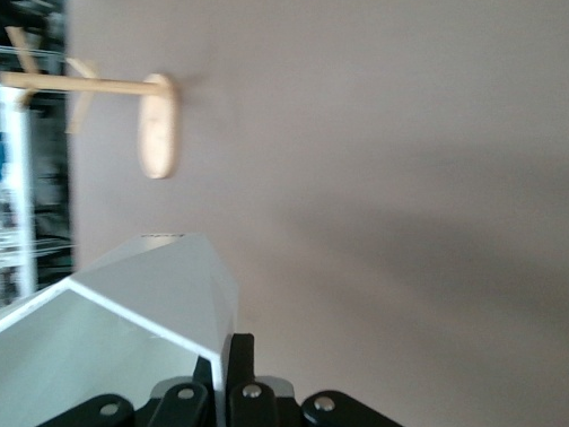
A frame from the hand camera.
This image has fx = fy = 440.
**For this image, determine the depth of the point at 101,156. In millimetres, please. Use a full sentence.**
From the lens, the point at 101,156 is about 1240 mm away.

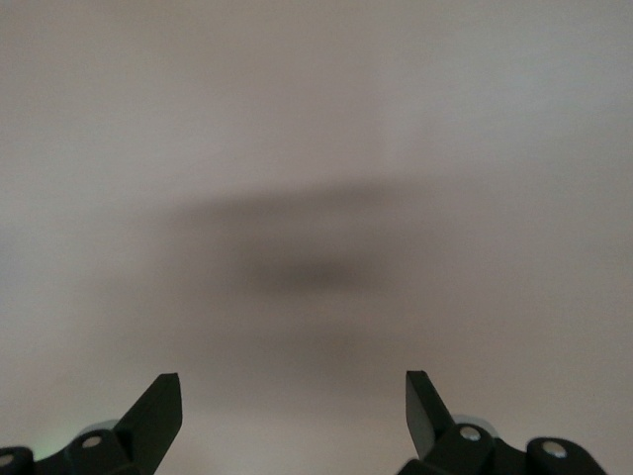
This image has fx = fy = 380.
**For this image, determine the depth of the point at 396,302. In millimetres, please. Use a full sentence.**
From the lens, the point at 396,302 is about 439 mm away.

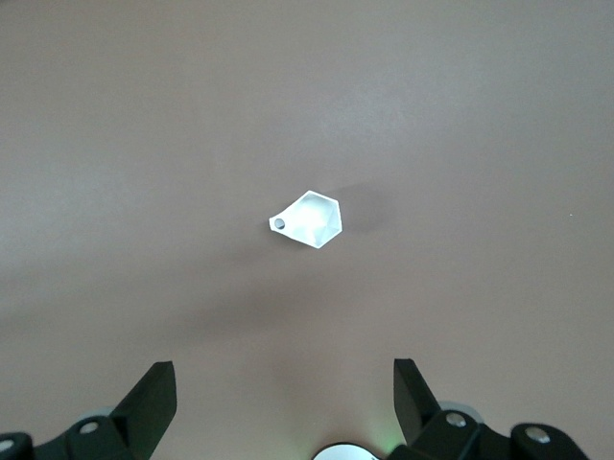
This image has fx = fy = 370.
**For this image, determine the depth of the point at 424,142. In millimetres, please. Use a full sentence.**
From the lens, the point at 424,142 is about 623 mm away.

